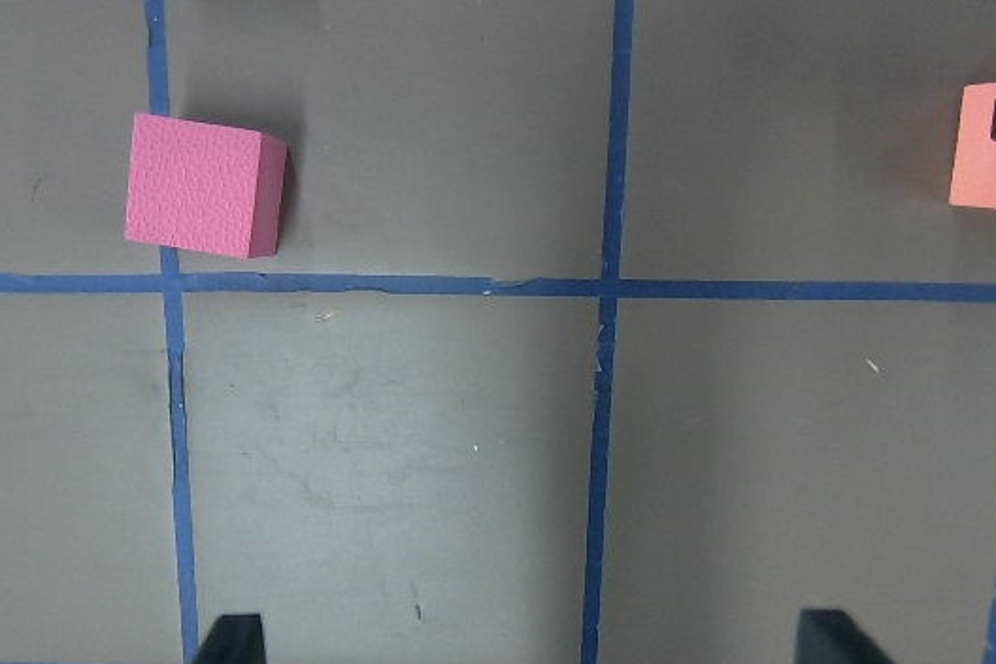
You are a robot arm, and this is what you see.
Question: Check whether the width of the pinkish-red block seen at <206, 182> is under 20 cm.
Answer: Yes

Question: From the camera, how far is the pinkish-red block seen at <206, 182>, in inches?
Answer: About 16.4 in

